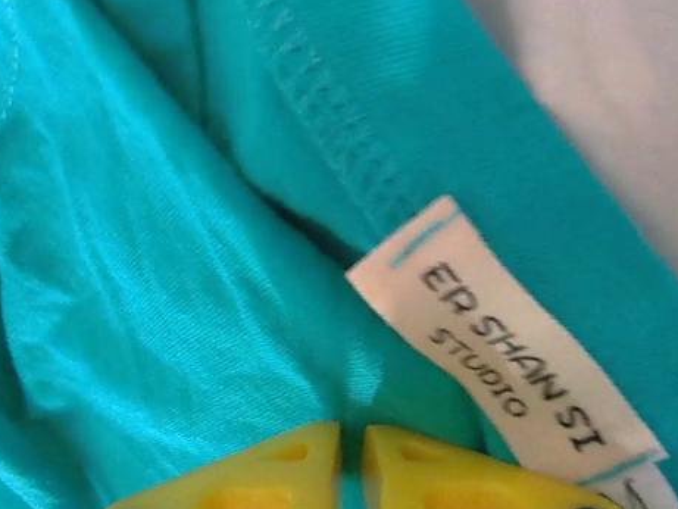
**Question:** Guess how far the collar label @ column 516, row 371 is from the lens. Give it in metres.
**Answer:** Estimated at 0.062 metres.

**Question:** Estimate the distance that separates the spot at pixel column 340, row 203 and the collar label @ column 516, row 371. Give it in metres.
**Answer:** The distance is about 0.027 metres.

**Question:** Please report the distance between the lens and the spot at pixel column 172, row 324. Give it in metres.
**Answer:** Its depth is about 0.094 metres.

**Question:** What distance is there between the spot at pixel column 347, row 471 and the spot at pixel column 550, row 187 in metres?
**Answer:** roughly 0.053 metres

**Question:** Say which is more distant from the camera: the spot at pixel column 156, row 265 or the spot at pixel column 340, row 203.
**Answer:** The spot at pixel column 156, row 265 is further.

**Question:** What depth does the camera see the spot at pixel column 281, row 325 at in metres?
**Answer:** About 0.080 metres from the camera.

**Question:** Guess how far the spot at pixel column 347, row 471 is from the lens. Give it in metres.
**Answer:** Estimated at 0.087 metres.

